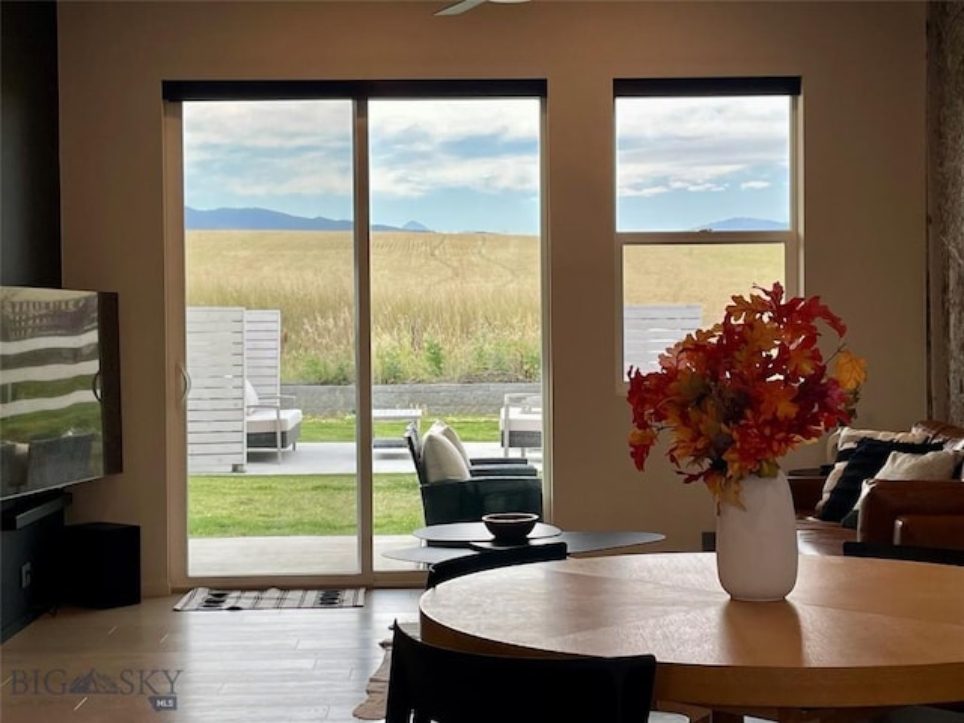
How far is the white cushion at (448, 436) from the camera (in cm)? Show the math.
Endpoints: (427, 429), (471, 464)
Real size ≈ 30.2 cm
Apparent size = √((471 - 427)² + (464 - 429)²) = 56 px
Focal length ≈ 1190 px
Distance from the camera = focal length · real size / apparent size = 1190 · 30.2 / 56 = 641.8 cm
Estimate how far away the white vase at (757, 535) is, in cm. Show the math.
Endpoints: (757, 477), (757, 601)
Real size ≈ 23.6 cm
Apparent size = 601 - 477 = 124 px
Distance from the camera = focal length · real size / apparent size = 1190 · 23.6 / 124 = 226.5 cm
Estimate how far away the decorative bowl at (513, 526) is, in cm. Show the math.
Endpoints: (482, 520), (538, 520)
Real size ≈ 22.8 cm
Apparent size = 538 - 482 = 56 px
Distance from the camera = focal length · real size / apparent size = 1190 · 22.8 / 56 = 484.5 cm
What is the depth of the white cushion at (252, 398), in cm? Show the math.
Endpoints: (246, 378), (250, 414)
Real size ≈ 19.7 cm
Apparent size = √((250 - 246)² + (414 - 378)²) = 36 px
Distance from the camera = focal length · real size / apparent size = 1190 · 19.7 / 36 = 651.2 cm
